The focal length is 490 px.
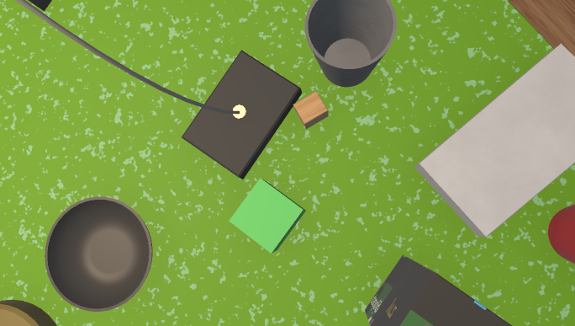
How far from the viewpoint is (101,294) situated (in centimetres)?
52.7

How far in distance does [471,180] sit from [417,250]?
0.296 feet

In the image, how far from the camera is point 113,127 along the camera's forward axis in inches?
22.07

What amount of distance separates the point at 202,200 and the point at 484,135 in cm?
29.8

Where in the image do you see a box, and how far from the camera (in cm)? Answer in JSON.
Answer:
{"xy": [522, 141], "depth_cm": 48.5}

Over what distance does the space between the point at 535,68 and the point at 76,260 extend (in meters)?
0.52

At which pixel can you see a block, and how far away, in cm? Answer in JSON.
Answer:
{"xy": [311, 109], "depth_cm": 51.0}

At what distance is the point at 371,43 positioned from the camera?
20.49 inches

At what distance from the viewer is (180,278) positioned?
1.755 ft

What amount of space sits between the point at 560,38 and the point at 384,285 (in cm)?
100.6

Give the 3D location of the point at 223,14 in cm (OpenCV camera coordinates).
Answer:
(-7.4, -16.9, 56.3)

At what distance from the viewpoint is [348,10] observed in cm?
48.6

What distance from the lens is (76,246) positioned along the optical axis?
0.54 metres

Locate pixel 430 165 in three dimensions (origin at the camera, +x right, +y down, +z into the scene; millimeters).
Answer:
(140, 2, 491)

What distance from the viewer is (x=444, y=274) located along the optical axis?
0.51 metres

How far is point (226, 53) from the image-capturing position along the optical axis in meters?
0.56
